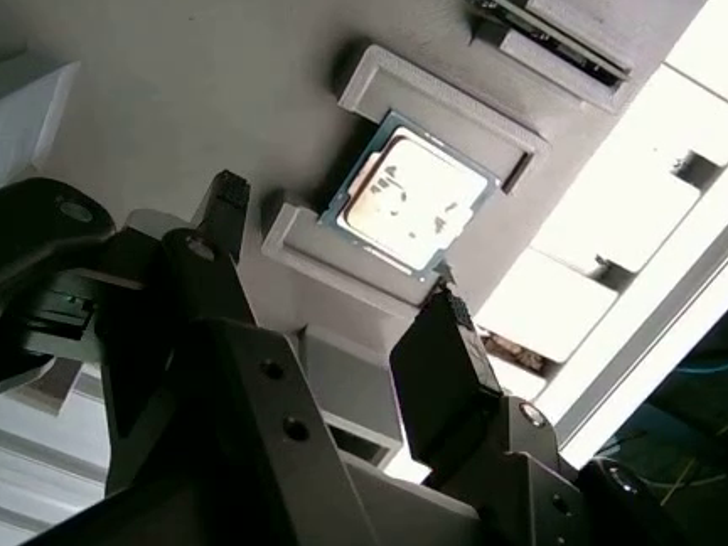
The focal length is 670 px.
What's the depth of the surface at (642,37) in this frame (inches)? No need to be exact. 8 in from the camera.
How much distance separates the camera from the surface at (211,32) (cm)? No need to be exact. It's about 18 cm away.
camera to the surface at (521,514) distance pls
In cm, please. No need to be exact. Close to 9 cm.
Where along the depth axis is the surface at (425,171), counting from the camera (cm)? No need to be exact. Its depth is about 19 cm.
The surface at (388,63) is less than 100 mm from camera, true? nope
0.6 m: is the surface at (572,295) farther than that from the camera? nope
